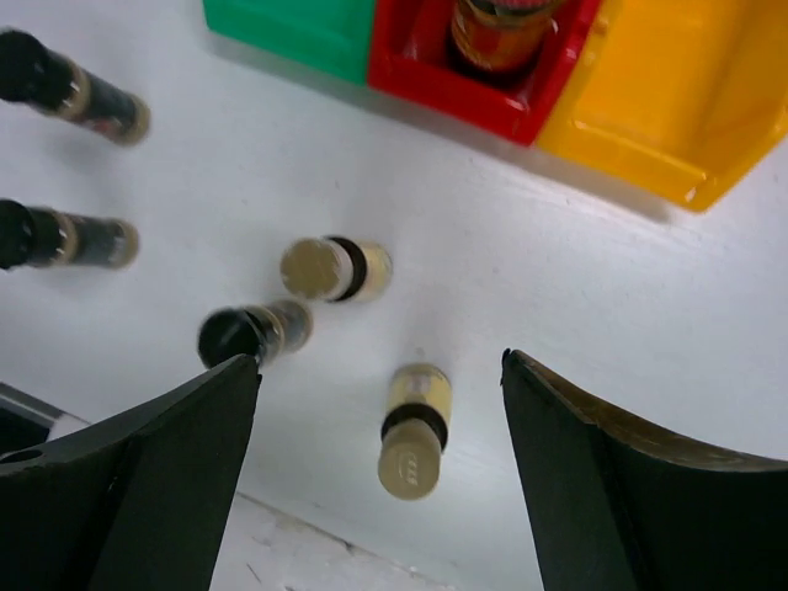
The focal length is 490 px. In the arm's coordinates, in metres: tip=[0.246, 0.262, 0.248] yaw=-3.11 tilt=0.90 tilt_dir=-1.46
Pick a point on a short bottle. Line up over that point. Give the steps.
Short bottle: pixel (40, 76)
Where the gripper would land: (422, 332)
Error right in the picture ≈ -0.209 m
Error up in the picture ≈ 0.153 m
Picture right, in the arm's axes = (cos(yaw), sin(yaw)) = (cos(-3.11), sin(-3.11)) = (-1.000, -0.032)
Picture up, in the arm's axes = (-sin(yaw), cos(yaw)) = (0.032, -1.000)
Move = error right × picture right + error up × picture up = -0.209 × (-1.000, -0.032) + 0.153 × (0.032, -1.000) = (0.214, -0.146) m
New position = tip + move = (0.246, 0.262) + (0.214, -0.146) = (0.460, 0.116) m
Distance to move = √(0.214² + (-0.146)²) = 0.259 m
Lined up before moving (within 0.02 m)? 0.259 ≥ 0.02, so no
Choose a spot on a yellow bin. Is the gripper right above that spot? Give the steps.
Yellow bin: pixel (671, 105)
Where the gripper would land: (422, 332)
Error right in the picture ≈ 0.177 m
Error up in the picture ≈ 0.156 m
Picture right, in the arm's axes = (cos(yaw), sin(yaw)) = (cos(-3.11), sin(-3.11)) = (-1.000, -0.032)
Picture up, in the arm's axes = (-sin(yaw), cos(yaw)) = (0.032, -1.000)
Move = error right × picture right + error up × picture up = 0.177 × (-1.000, -0.032) + 0.156 × (0.032, -1.000) = (-0.172, -0.162) m
New position = tip + move = (0.246, 0.262) + (-0.172, -0.162) = (0.074, 0.100) m
Distance to move = √((-0.172)² + (-0.162)²) = 0.236 m
Lined up (within 0.02 m)? 0.236 ≥ 0.02, so no
